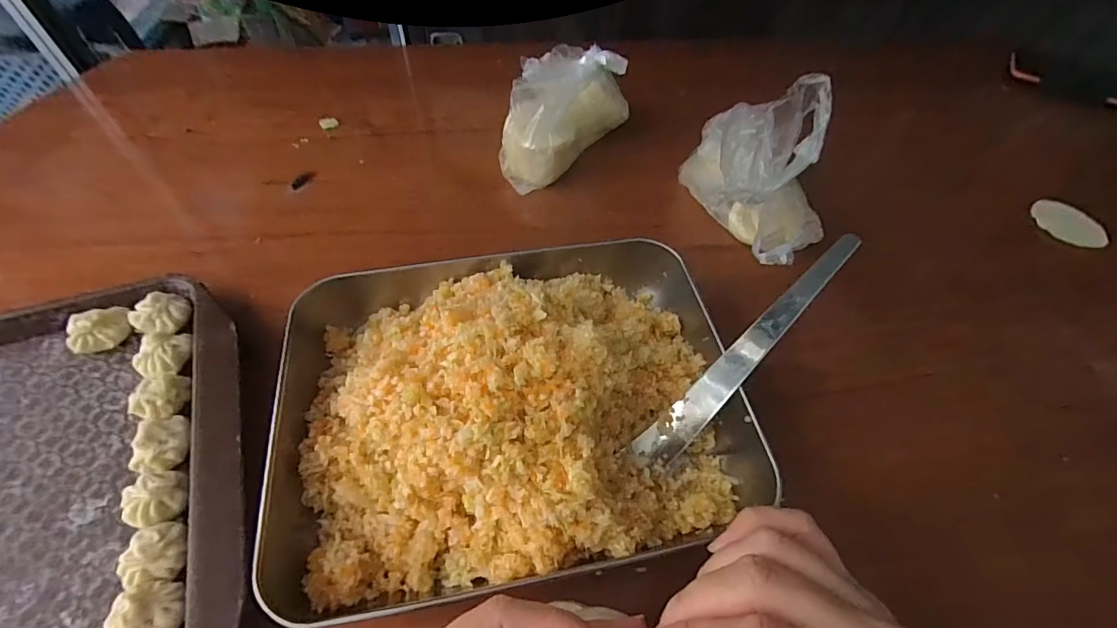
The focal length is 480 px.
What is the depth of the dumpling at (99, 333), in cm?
31.5
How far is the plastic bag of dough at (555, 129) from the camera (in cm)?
43.4
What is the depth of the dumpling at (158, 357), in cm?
30.8
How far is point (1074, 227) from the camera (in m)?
0.43
